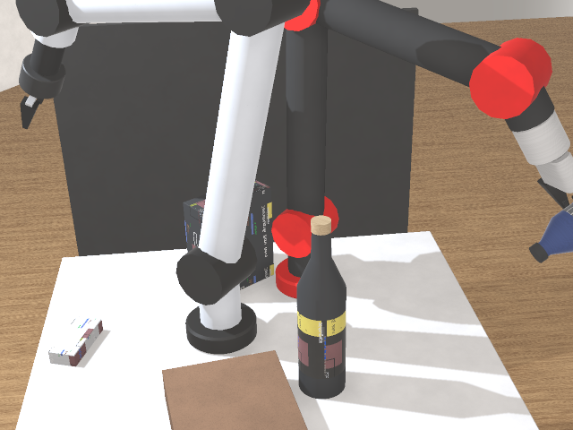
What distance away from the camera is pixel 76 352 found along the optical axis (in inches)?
54.69

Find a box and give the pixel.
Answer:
(75, 341)

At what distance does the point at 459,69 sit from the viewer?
1181 mm

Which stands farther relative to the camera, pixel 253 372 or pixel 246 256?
pixel 246 256

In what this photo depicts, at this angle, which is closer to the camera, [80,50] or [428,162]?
[80,50]

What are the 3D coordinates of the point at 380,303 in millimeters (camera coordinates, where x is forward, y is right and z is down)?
(1542, 176, 166)

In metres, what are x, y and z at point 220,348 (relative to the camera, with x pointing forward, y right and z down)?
(1.404, -0.113, 0.229)

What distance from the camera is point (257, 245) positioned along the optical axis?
5.194ft

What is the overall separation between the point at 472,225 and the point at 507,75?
6.945 ft

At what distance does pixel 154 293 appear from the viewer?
1592mm

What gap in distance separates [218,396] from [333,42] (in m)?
0.90

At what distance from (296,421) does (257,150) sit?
40.5 cm

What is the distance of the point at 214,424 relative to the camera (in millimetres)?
1175

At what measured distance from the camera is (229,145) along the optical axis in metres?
1.23

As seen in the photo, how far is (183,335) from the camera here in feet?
4.81

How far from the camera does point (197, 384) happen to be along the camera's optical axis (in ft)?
4.12

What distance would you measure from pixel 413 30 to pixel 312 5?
0.579ft

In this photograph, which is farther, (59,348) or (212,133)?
(212,133)
